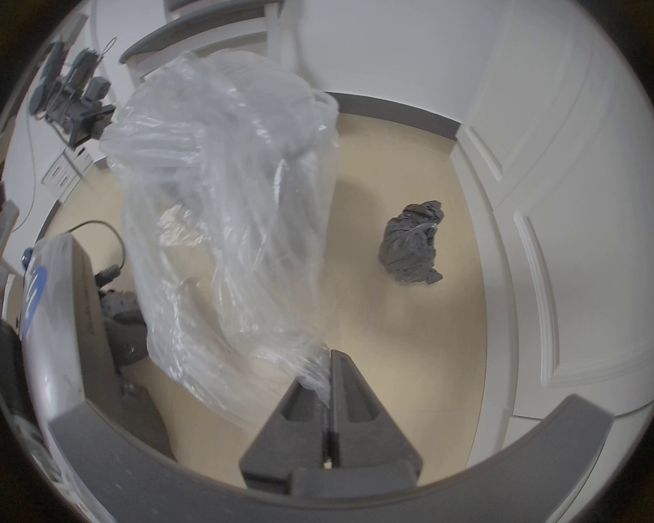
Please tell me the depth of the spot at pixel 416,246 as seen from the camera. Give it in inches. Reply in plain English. In camera coordinates, the spot at pixel 416,246 has a depth of 7.3in.
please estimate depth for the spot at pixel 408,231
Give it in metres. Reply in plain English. The depth of the spot at pixel 408,231 is 0.204m.
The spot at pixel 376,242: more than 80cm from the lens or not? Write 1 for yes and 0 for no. 0
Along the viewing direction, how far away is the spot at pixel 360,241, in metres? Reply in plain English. The spot at pixel 360,241 is at a depth of 0.354m.
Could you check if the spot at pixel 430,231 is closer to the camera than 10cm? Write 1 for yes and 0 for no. 0
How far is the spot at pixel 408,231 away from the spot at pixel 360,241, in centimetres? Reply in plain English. The segment joining the spot at pixel 408,231 and the spot at pixel 360,241 has a length of 15.3cm.
